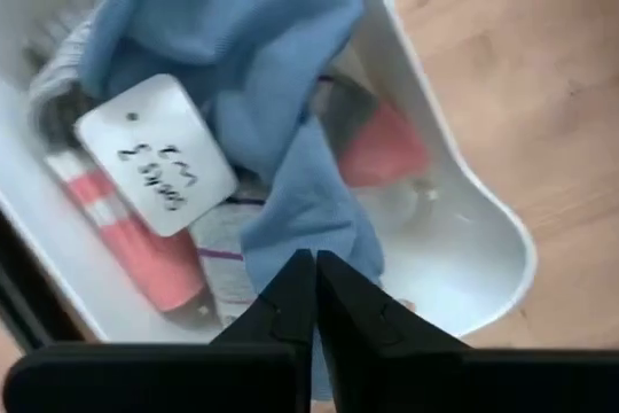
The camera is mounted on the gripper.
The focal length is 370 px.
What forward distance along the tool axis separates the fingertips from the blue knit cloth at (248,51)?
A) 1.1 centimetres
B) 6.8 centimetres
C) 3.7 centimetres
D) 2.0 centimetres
C) 3.7 centimetres
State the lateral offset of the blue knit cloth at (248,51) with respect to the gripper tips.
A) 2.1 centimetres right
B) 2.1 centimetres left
B) 2.1 centimetres left
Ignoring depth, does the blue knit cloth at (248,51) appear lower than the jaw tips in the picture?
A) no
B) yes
A) no
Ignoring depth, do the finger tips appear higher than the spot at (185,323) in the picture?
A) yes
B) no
A) yes
